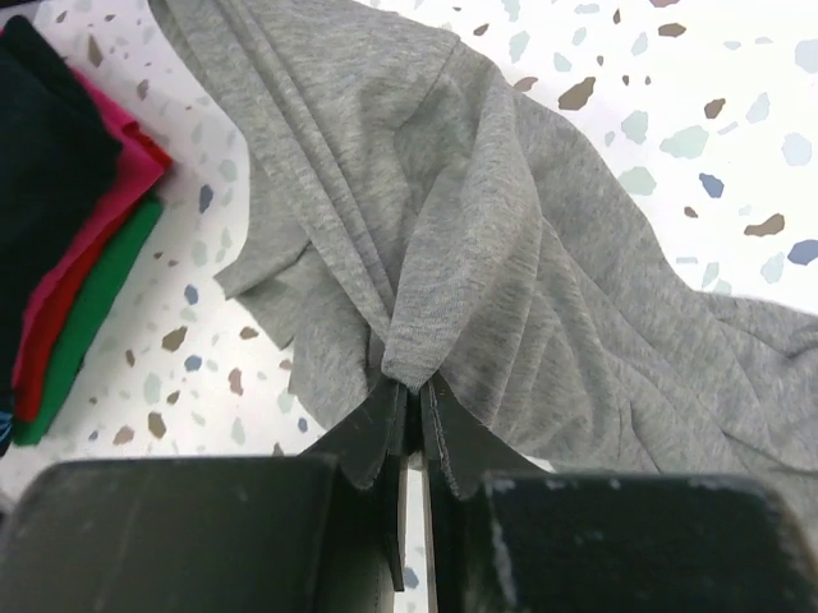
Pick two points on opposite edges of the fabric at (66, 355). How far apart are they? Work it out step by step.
Real size ≈ 22.3 cm
Endpoints: (20, 444), (150, 195)
Apparent size = √((150 − 20)² + (444 − 195)²) = 281 px
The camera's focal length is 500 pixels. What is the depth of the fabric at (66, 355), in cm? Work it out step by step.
Depth = focal length × real size / apparent size = 500 × 22.3 / 281 = 39.7 cm
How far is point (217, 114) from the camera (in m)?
0.38
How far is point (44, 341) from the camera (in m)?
0.36
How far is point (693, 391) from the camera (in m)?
0.25
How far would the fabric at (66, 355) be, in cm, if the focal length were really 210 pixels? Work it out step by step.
Depth = focal length × real size / apparent size = 210 × 22.3 / 281 = 16.7 cm
